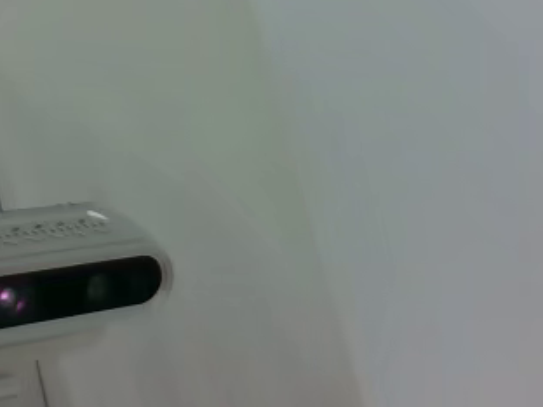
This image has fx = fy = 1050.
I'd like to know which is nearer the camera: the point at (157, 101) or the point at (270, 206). the point at (270, 206)
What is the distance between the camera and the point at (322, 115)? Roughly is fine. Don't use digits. seven hundred eighty-five millimetres
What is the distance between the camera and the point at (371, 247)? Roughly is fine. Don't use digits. seven hundred seventy-six millimetres
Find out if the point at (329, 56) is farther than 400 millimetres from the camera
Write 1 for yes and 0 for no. 1
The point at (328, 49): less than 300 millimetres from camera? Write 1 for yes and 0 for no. 0
